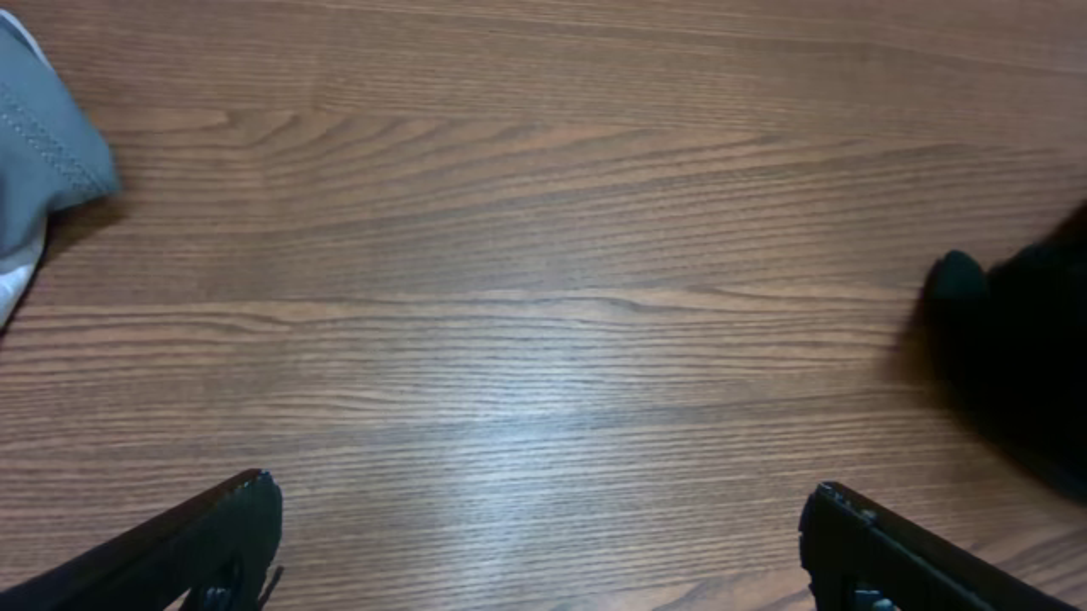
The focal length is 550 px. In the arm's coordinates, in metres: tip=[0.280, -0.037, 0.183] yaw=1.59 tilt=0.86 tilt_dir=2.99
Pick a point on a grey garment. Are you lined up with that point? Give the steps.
Grey garment: pixel (58, 172)
Where the gripper would land if lowered vertically: (464, 519)
Error right in the image: about -0.192 m
Error up in the image: about 0.142 m
Image right, in the arm's axes = (cos(yaw), sin(yaw)) = (cos(1.59), sin(1.59)) = (-0.019, 1.000)
Image up, in the arm's axes = (-sin(yaw), cos(yaw)) = (-1.000, -0.019)
Move = error right * image right + error up * image up = -0.192 * (-0.019, 1.000) + 0.142 * (-1.000, -0.019) = (-0.138, -0.195) m
Goal = tip + move = (0.280, -0.037) + (-0.138, -0.195) = (0.142, -0.232) m
Length of the move = sqrt((-0.138)^2 + (-0.195)^2) = 0.239 m
Lined up (within 0.02 m)? 0.239 >= 0.02, so no
